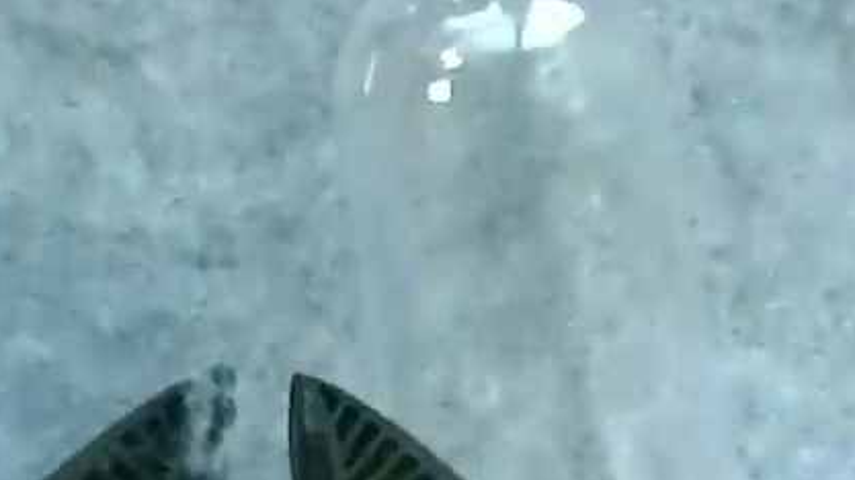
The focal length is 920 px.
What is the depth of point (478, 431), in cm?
13.5
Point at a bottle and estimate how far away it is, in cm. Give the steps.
Location: (521, 177)
Opposite edges: (361, 302), (703, 262)
Size in the image = sqrt((703 - 361)^2 + (302 - 262)^2) = 344 px
Actual size: about 5.3 cm
Distance from the camera = focal length * actual size / size in the image = 920 * 5.3 / 344 = 14.2 cm
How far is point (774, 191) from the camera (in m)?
0.145
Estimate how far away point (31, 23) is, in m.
0.133
